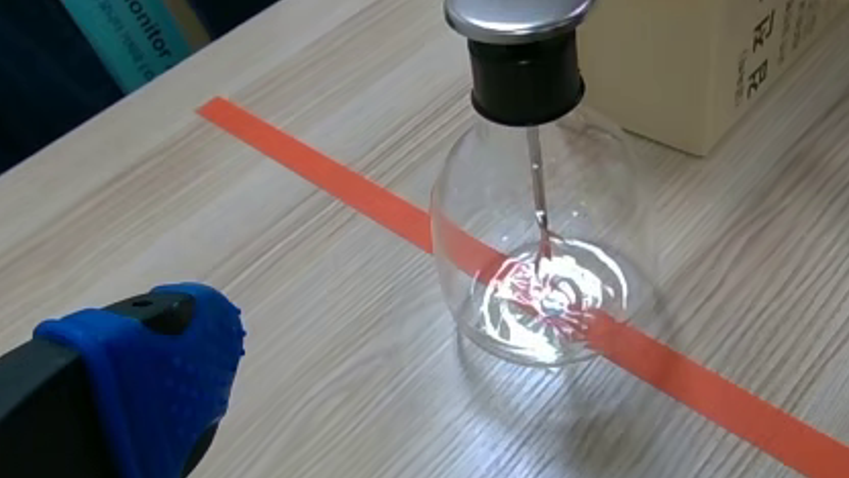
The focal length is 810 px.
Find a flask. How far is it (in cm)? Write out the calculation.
Location: (537, 213)
Endpoints: (435, 183), (625, 143)
Size in the image = √((625 − 435)² + (183 − 143)²) = 194 px
Physical size ≈ 7.6 cm
Depth = focal length × physical size ÷ size in the image = 810 × 7.6 ÷ 194 = 31.7 cm
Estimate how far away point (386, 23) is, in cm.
55.0
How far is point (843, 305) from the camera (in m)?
0.34
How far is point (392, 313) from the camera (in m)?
0.38
